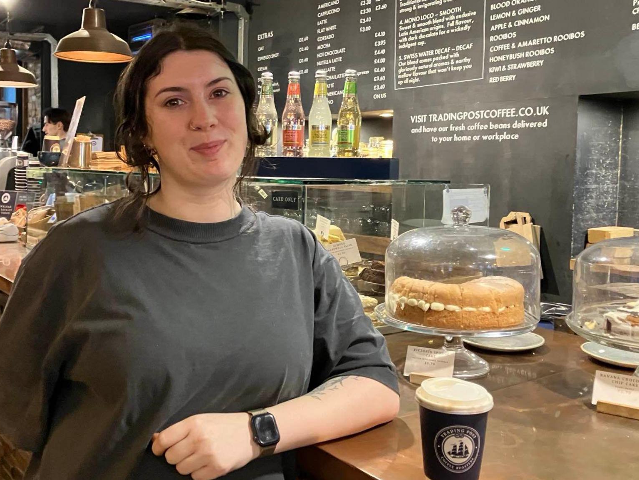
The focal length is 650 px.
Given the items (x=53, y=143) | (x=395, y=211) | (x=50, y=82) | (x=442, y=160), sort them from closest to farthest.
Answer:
1. (x=395, y=211)
2. (x=53, y=143)
3. (x=442, y=160)
4. (x=50, y=82)

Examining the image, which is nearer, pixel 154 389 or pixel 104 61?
pixel 154 389

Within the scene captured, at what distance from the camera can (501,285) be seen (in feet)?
5.31

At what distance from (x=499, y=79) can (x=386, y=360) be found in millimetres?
3130

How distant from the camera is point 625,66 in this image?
344cm

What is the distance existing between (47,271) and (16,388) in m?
0.23

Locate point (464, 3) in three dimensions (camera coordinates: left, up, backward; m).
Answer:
(-0.93, 1.52, -4.21)

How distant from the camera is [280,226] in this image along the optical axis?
136 cm

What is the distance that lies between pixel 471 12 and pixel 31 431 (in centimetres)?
379

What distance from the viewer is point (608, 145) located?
3.80m

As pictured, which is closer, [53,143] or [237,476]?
[237,476]

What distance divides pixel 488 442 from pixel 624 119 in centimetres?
322

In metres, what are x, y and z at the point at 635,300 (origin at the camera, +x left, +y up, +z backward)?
(-0.76, -0.15, -1.60)

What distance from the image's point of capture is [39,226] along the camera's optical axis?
3.15 metres

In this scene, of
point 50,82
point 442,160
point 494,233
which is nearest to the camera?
point 494,233

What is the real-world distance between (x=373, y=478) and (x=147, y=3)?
19.7 ft

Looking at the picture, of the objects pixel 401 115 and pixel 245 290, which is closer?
pixel 245 290

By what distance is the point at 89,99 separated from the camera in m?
8.32

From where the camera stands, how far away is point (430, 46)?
444cm

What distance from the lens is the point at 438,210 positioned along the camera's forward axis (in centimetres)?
231

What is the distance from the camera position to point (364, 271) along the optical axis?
6.73ft

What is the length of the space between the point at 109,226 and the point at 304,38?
4.65 metres

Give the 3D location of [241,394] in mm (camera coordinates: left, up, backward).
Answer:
(141, -280, -1176)
